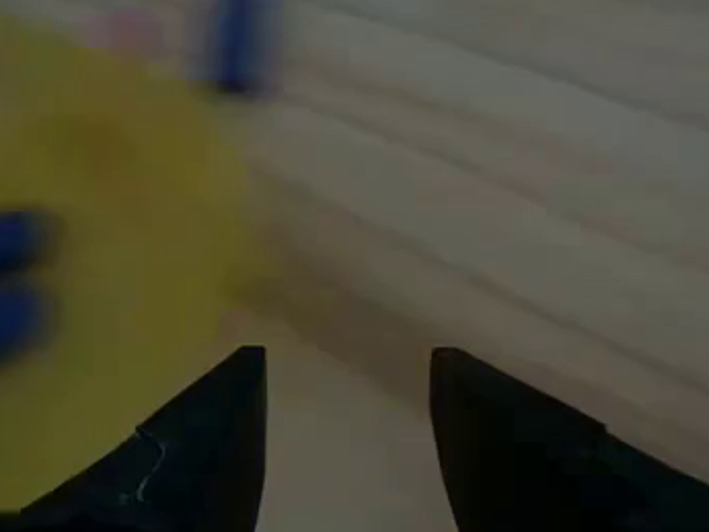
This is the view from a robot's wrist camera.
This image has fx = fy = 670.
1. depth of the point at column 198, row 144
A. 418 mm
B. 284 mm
B
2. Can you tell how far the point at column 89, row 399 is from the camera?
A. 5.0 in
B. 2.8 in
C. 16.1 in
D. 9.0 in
D
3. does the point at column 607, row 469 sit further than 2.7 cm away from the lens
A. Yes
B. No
A
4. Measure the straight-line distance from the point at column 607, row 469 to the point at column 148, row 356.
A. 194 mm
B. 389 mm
A
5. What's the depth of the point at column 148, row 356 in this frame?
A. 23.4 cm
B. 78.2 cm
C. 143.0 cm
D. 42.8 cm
A
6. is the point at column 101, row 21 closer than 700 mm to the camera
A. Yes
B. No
A
